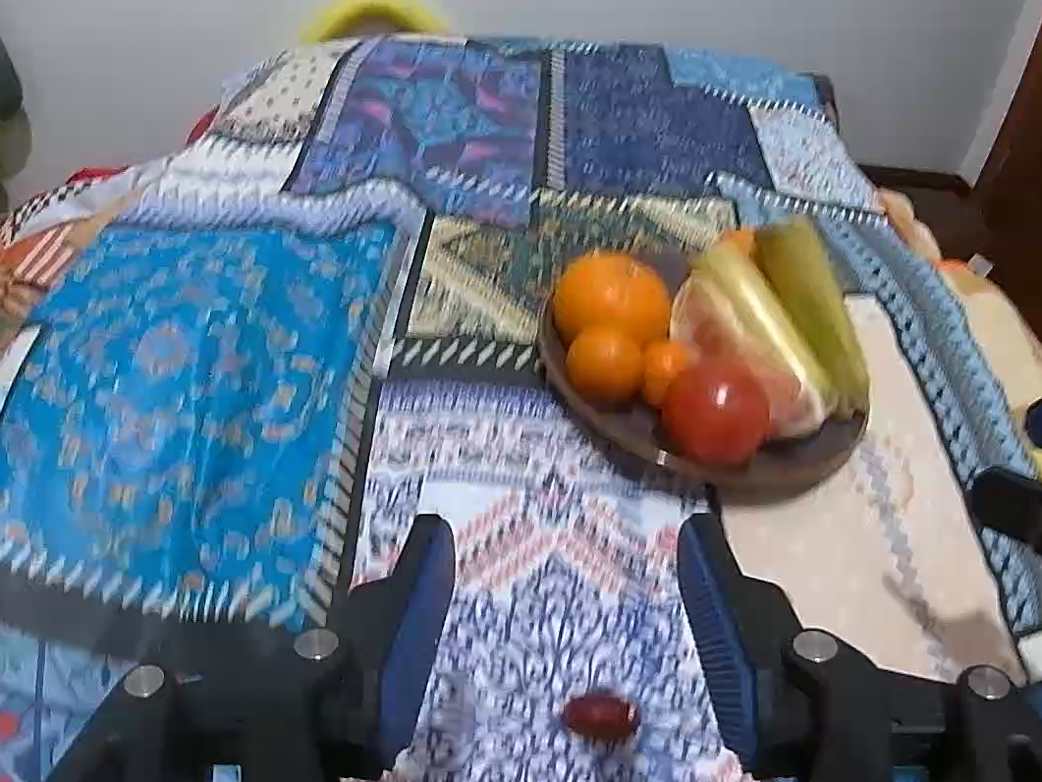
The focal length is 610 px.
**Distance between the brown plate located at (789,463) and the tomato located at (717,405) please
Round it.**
The distance is about 6 cm.

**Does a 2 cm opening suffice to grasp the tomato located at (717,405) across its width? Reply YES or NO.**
NO

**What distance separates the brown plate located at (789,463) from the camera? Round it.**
Roughly 29 cm from the viewpoint.

